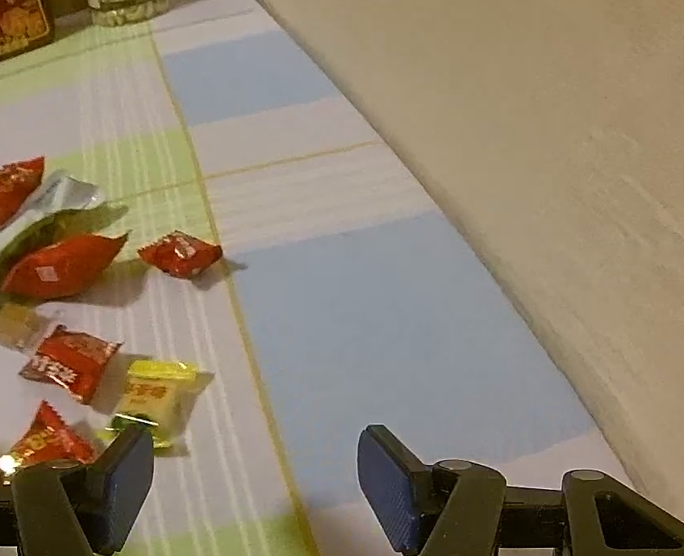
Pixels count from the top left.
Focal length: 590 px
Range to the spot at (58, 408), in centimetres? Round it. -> ~25 centimetres
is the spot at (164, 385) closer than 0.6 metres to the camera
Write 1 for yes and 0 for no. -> 1
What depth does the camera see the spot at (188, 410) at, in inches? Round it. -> ~10 inches
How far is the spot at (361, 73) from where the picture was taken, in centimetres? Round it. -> ~41 centimetres
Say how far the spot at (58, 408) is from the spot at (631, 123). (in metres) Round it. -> ~0.26 metres
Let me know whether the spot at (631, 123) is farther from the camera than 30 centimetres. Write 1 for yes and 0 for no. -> 0
